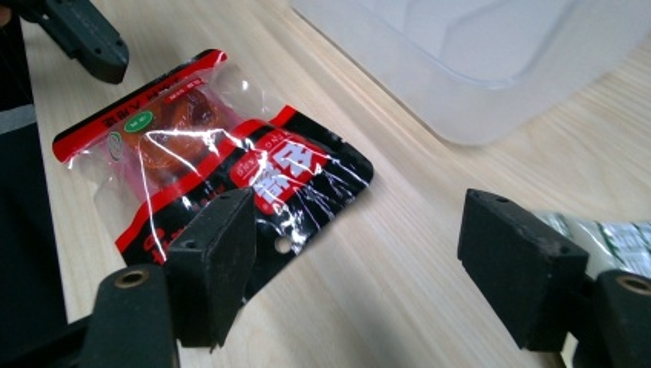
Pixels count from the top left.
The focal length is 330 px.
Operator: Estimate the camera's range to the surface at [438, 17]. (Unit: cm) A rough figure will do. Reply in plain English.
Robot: Its depth is about 17 centimetres.
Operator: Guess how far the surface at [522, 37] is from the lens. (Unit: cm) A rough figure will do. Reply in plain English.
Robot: About 12 centimetres from the camera.
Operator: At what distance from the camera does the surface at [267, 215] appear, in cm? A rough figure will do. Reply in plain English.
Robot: It's roughly 16 centimetres from the lens.
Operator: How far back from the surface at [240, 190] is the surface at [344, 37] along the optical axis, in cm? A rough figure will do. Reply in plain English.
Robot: Approximately 12 centimetres.
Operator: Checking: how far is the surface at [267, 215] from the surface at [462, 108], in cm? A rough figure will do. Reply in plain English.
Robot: Best guess: 10 centimetres.
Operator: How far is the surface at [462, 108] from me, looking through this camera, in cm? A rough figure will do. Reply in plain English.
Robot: Depth: 15 centimetres.
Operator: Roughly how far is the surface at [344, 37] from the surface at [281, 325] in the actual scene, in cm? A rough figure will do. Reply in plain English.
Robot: ~17 centimetres
